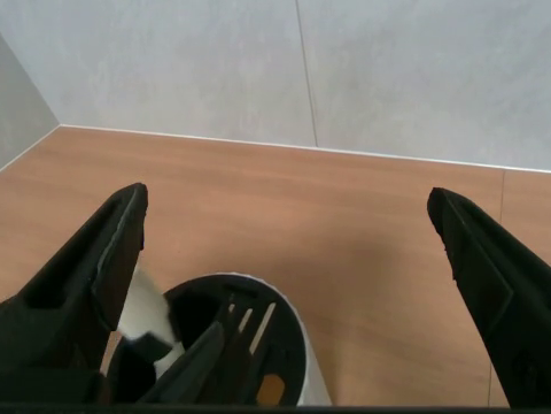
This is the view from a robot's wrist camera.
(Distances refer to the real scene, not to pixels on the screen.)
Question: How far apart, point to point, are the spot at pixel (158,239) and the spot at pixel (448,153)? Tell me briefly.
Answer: 501 millimetres

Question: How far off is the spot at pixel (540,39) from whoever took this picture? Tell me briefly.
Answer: Around 466 millimetres.

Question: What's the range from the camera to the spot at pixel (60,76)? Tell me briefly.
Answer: Estimated at 890 millimetres.

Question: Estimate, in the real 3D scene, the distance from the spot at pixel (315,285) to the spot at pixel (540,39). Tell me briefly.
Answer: I'd say 414 millimetres.

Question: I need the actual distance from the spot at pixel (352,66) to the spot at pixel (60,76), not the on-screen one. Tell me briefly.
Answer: ~722 millimetres

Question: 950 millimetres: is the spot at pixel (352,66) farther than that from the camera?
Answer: No

